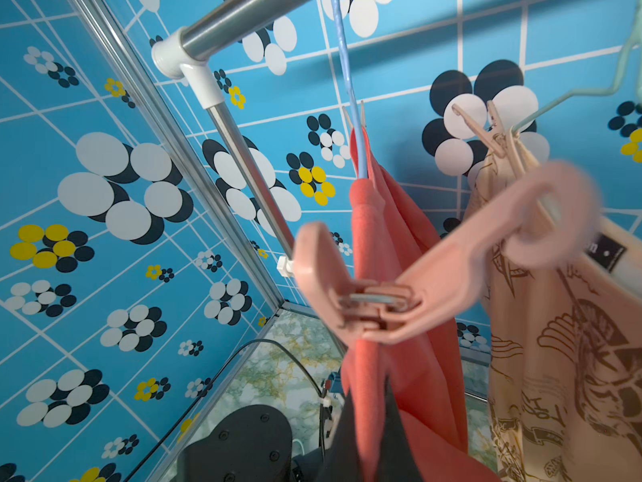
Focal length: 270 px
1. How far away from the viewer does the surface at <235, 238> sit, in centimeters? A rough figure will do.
Roughly 82 cm.
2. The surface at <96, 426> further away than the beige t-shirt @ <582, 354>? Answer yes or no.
Yes.
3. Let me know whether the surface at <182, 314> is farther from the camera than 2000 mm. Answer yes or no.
No.
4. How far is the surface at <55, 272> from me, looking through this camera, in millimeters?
Roughly 570 mm.
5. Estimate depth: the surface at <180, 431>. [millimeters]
Roughly 745 mm.
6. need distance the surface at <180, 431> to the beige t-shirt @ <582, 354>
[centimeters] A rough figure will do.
Roughly 87 cm.
